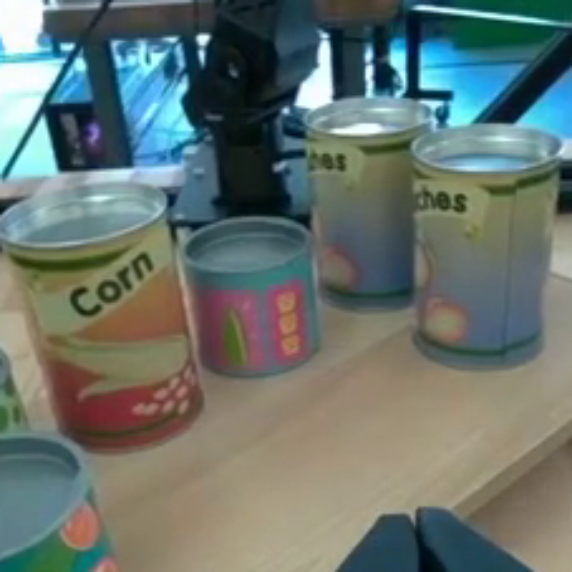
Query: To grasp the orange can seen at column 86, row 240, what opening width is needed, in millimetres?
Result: It measures about 61 mm.
